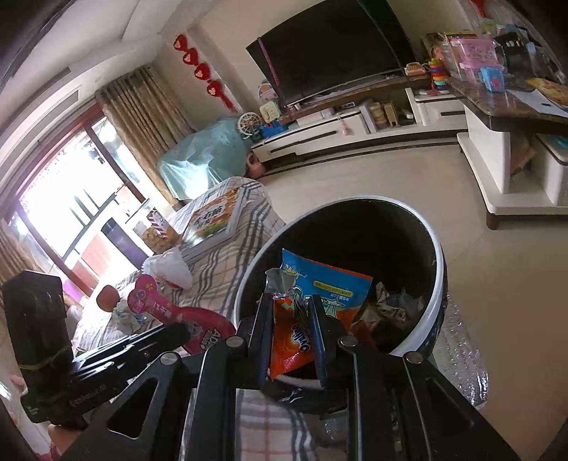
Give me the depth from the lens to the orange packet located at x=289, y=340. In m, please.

0.12 m.

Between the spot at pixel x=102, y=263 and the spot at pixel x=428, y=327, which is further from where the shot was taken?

The spot at pixel x=102, y=263.

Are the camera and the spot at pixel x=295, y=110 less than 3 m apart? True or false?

True.

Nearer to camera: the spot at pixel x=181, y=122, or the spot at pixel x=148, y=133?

The spot at pixel x=148, y=133.

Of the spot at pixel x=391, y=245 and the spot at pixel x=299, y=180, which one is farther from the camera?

The spot at pixel x=299, y=180.

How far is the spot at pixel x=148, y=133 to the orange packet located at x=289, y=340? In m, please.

2.88 m.

